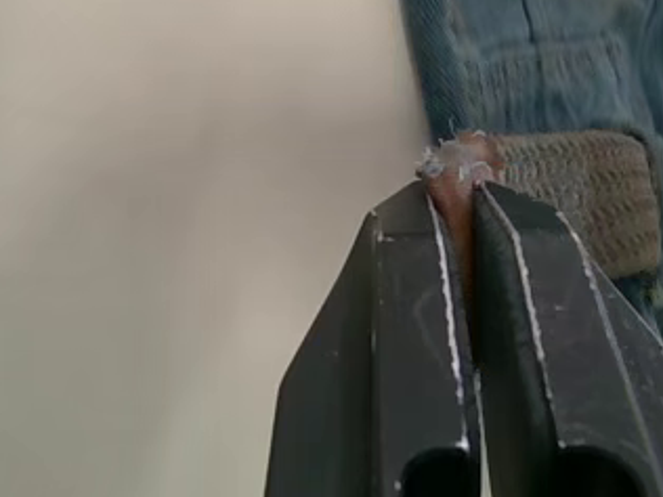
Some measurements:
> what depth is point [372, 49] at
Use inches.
Around 6.3 inches.
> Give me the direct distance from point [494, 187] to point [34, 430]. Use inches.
Somewhere around 2.2 inches.
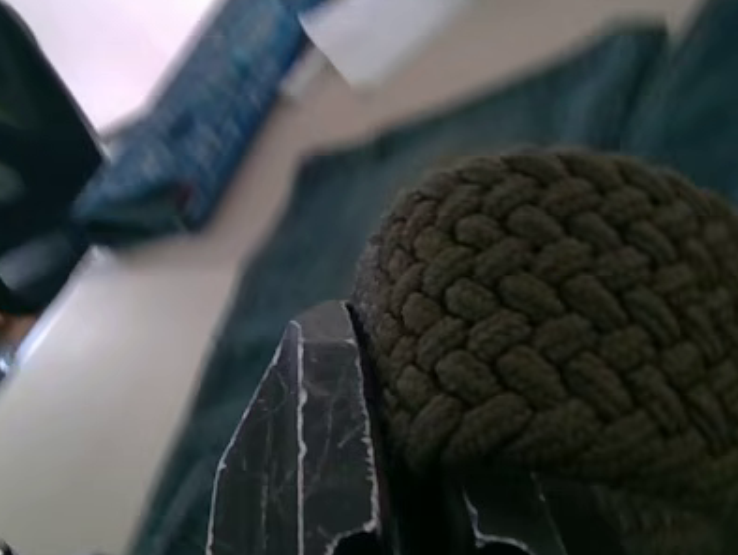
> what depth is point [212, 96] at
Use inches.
Around 27.4 inches.
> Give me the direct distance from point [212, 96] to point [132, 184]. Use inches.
Somewhere around 4.6 inches.
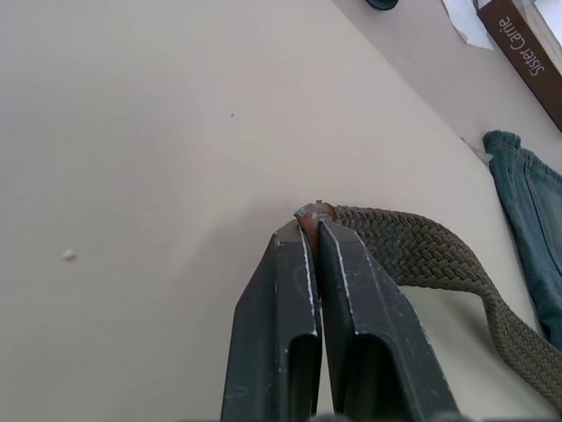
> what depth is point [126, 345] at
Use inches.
Around 3.3 inches.
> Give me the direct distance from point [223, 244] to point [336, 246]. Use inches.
Somewhere around 1.7 inches.
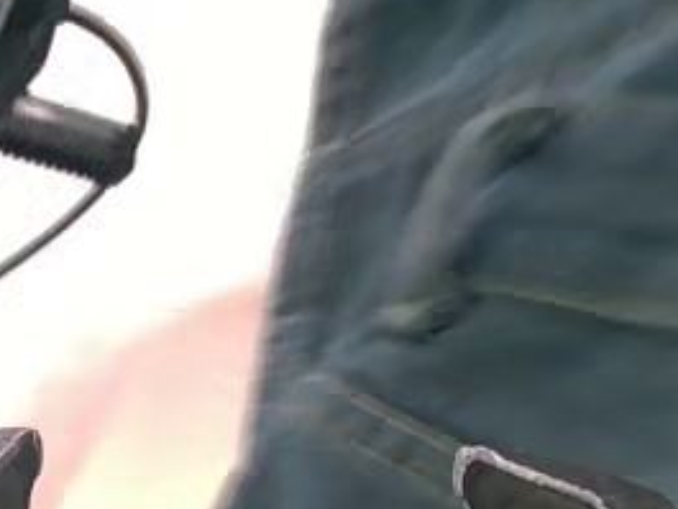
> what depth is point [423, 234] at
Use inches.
Around 8.8 inches.
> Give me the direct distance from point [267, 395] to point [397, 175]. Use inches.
Somewhere around 2.5 inches.
